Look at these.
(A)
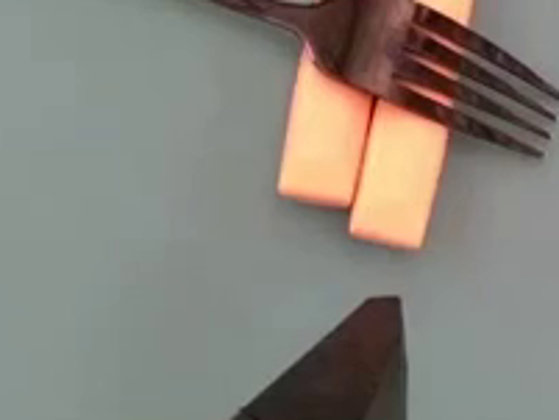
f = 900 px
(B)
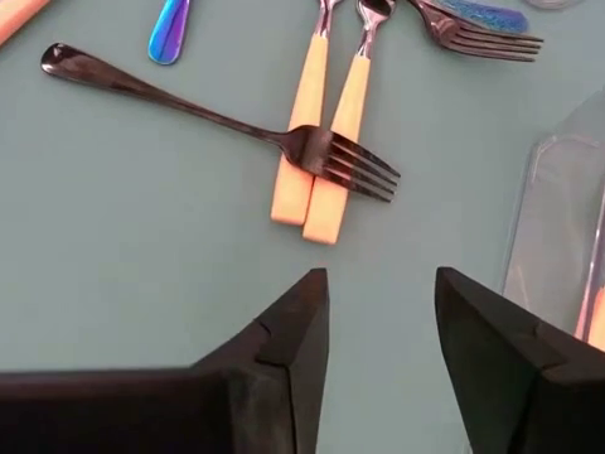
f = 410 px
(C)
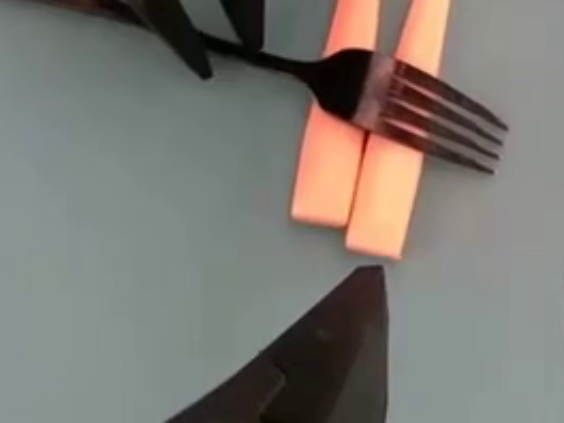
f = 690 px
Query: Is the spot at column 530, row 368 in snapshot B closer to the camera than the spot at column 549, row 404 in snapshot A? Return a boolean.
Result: true
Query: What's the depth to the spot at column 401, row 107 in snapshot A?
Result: 217 mm
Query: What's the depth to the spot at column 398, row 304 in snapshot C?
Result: 222 mm
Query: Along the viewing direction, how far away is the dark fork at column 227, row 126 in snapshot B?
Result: 231 mm
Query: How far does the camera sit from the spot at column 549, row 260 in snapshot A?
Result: 221 mm
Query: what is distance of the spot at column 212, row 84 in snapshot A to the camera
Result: 231 mm
